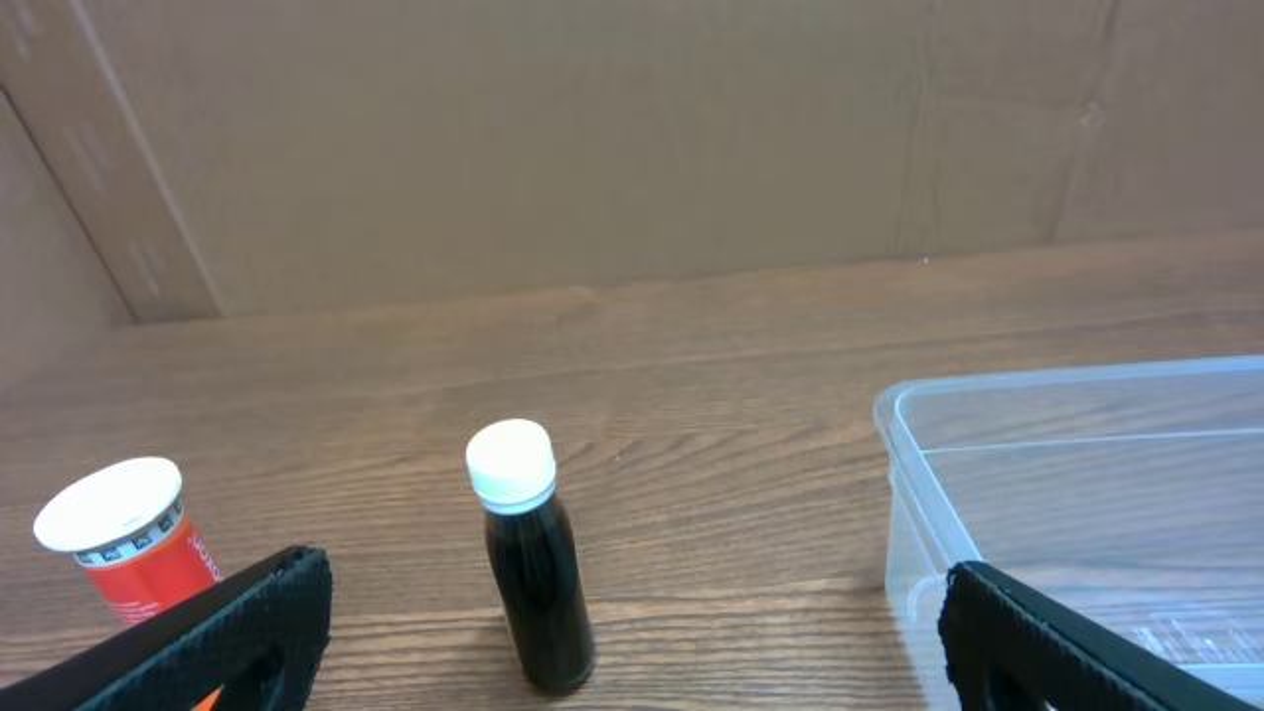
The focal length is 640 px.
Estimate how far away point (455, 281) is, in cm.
61.1
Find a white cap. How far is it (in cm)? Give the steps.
Location: (510, 463)
Endpoints: (470, 477), (554, 456)
Apparent span = sqrt((554 - 470)**2 + (477 - 456)**2) = 87 px
True span ~ 2.9 cm
Depth = focal length * true span / apparent span = 640 * 2.9 / 87 = 21.3 cm
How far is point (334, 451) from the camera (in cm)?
42.0
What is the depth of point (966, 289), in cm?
53.4
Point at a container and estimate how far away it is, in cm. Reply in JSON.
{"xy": [1077, 474], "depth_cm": 26.7}
